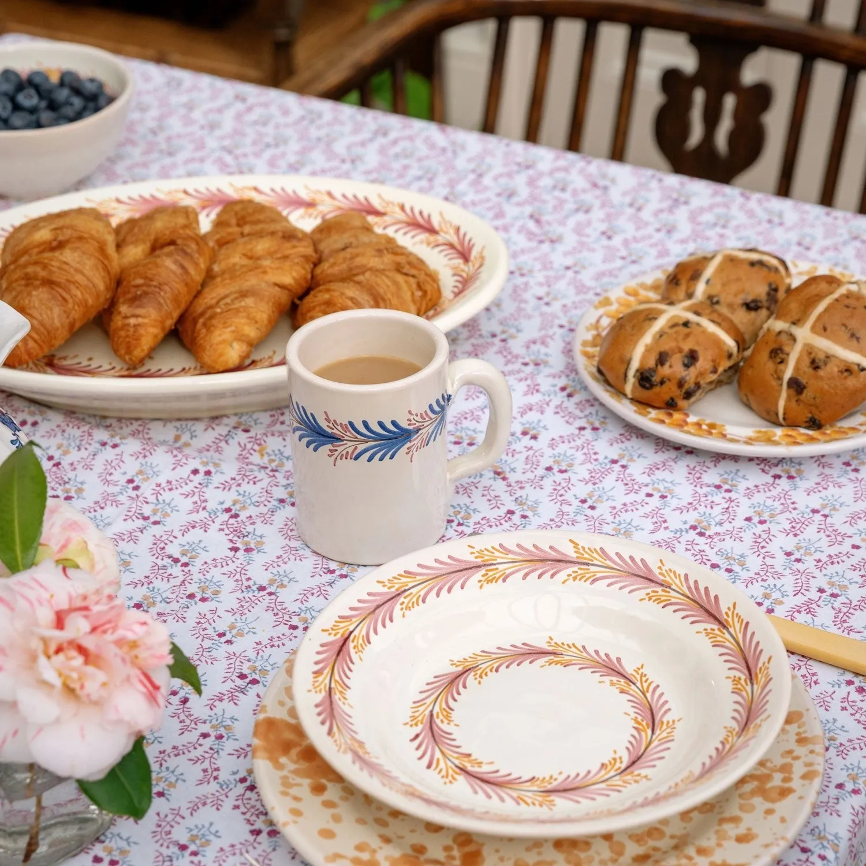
How far would I have to move to get from the white mug at pixel (381, 435) to the golden flaky croissant at pixel (245, 284) in a straight line? Reply in plain English.
From the white mug at pixel (381, 435) to the golden flaky croissant at pixel (245, 284) it is 19.9 centimeters.
Identify the one closer to the camera: the golden flaky croissant at pixel (245, 284) or the white mug at pixel (381, 435). Reply in plain English.
The nearer to the camera, of the golden flaky croissant at pixel (245, 284) and the white mug at pixel (381, 435), is the white mug.
Say which is more distant from the camera: the point at (429, 564) or the point at (116, 412). Reply in plain English.
Of the point at (429, 564) and the point at (116, 412), the one with the larger depth is the point at (116, 412).
